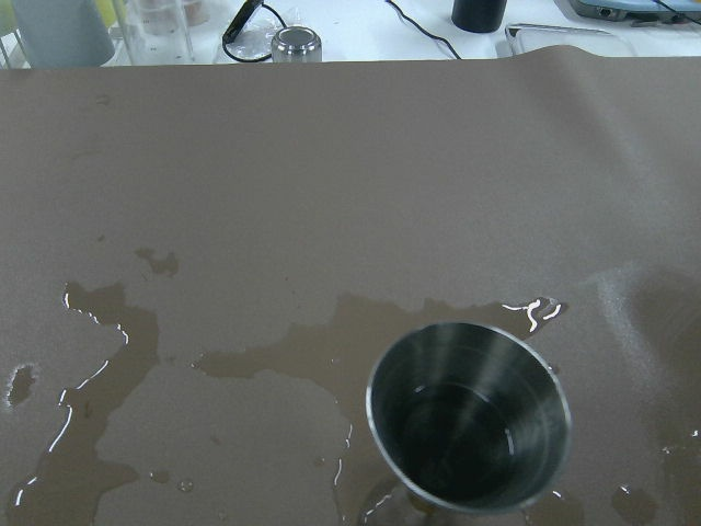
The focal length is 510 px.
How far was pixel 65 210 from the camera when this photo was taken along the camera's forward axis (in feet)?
1.028

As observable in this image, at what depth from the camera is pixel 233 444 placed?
226mm

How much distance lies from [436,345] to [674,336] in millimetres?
203

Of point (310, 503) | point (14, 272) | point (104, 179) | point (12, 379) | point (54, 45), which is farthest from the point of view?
point (54, 45)

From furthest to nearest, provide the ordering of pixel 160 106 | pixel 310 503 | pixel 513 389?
pixel 160 106
pixel 310 503
pixel 513 389

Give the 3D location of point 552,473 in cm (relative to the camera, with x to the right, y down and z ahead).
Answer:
(4.4, 4.5, 11.0)

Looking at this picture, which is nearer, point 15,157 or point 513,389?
point 513,389

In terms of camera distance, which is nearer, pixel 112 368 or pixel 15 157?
pixel 112 368

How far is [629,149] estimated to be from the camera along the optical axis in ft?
1.227

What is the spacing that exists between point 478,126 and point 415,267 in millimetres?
151

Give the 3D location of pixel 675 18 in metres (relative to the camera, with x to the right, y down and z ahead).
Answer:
(0.474, -0.362, 0.739)

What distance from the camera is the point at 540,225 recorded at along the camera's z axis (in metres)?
0.321

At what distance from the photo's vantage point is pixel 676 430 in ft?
0.781

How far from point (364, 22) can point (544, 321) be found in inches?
22.77

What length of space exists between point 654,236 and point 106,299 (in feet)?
1.071

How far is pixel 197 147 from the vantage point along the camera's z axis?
35.8 centimetres

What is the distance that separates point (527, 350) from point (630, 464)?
0.144 m

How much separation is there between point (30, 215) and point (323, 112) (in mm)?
211

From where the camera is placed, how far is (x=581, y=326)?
0.898 feet

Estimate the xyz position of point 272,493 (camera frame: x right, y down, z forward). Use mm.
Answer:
(-33, 95, 213)

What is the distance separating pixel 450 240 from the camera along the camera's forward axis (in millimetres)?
310

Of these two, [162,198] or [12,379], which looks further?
[162,198]

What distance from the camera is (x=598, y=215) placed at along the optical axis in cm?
32.9
